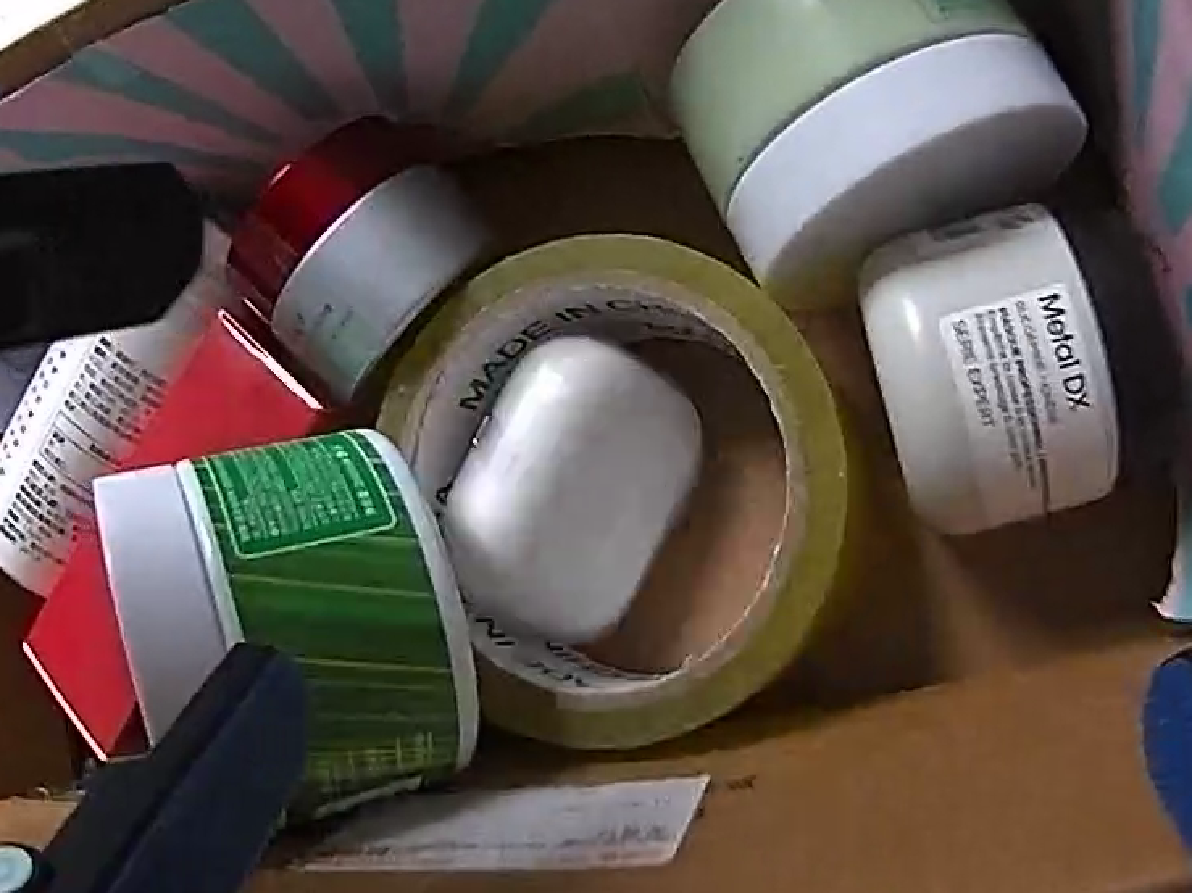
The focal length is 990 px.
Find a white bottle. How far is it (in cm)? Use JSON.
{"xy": [50, 469], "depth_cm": 19.8}
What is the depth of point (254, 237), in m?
0.194
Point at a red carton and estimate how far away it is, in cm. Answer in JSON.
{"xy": [91, 631], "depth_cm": 19.1}
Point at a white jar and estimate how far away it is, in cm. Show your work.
Position in the image: (994, 389)
Endpoints: (986, 215), (1064, 510)
Apparent span = sqrt((1064 - 986)**2 + (510 - 215)**2) = 305 px
Real span ~ 5.1 cm
Depth = focal length * real span / apparent span = 990 * 5.1 / 305 = 16.6 cm
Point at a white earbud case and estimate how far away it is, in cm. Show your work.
Position in the image: (575, 502)
Endpoints: (473, 437), (660, 549)
Apparent span = sqrt((660 - 473)**2 + (549 - 437)**2) = 218 px
Real span ~ 4.4 cm
Depth = focal length * real span / apparent span = 990 * 4.4 / 218 = 20.0 cm
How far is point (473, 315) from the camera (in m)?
0.191
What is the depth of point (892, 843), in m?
0.117
